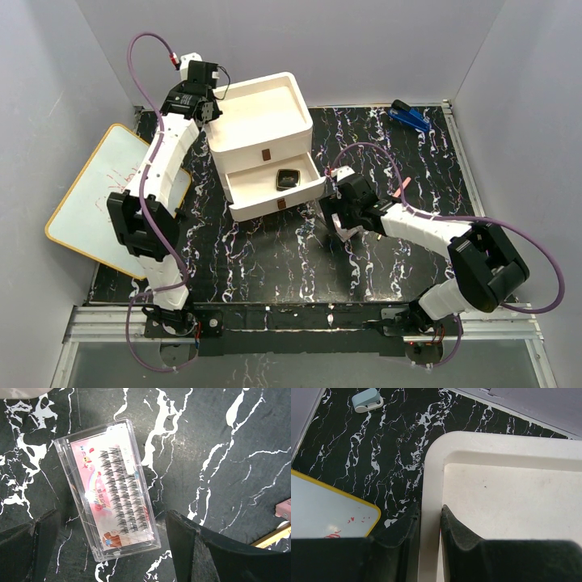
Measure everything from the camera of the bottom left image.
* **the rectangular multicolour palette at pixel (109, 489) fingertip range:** 3.1 centimeters
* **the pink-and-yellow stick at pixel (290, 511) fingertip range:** 15.3 centimeters
